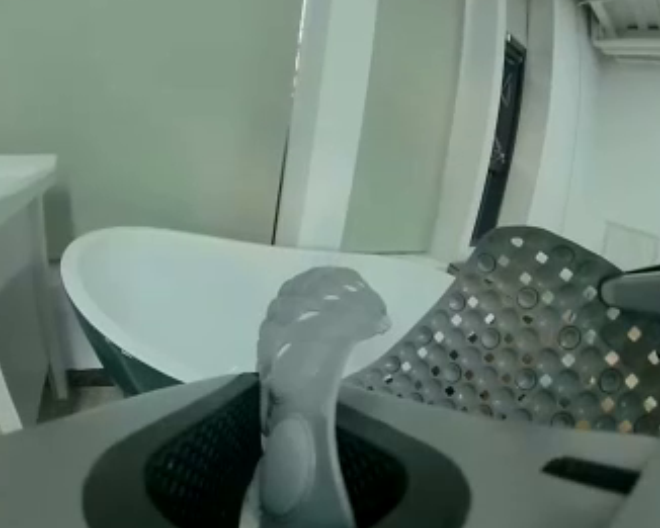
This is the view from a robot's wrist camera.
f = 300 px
- depth reading for the point at (298, 235): 119.5 centimeters
- the point at (501, 223) depth value: 236.5 centimeters
- the point at (363, 138) depth from viewpoint: 136.8 centimeters
- the point at (250, 130) depth value: 108.6 centimeters
- the point at (229, 19) camera depth: 86.3 centimeters
- sensor-to-point at (256, 51) distance: 96.9 centimeters
